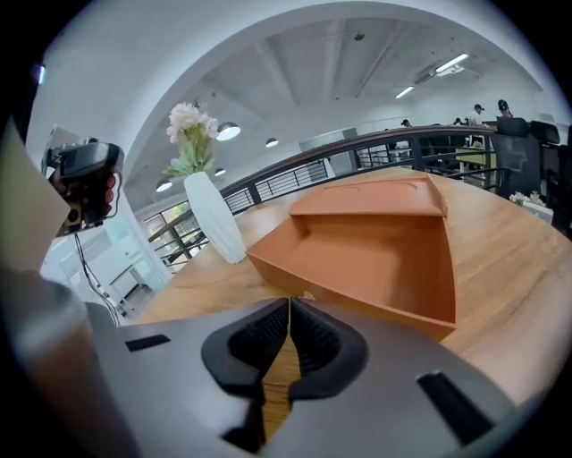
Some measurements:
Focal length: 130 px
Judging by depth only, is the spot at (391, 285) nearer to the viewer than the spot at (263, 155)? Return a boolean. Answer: True
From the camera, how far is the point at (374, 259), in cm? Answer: 17.5 cm.
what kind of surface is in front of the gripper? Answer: a light wooden tabletop
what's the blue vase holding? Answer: the vase is actually white, and it holds pale flowers with green leaves.
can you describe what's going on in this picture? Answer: an open, empty orange box sits on a wooden table in front of a gripper's black fingers, with a white vase of flowers nearby. on the left, a hand is holding a black device with a cable hanging down. behind the table there's a railing, and a few people and dark chairs are in the background.
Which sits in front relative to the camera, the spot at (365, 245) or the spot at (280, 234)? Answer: The spot at (365, 245).
